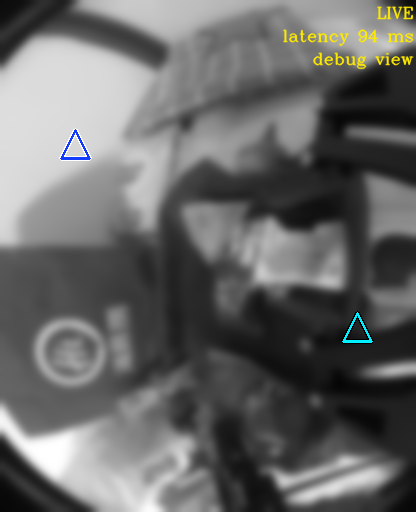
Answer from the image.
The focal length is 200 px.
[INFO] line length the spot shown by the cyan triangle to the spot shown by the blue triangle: 43 cm
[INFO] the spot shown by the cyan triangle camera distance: 11 cm
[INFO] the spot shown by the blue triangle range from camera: 23 cm
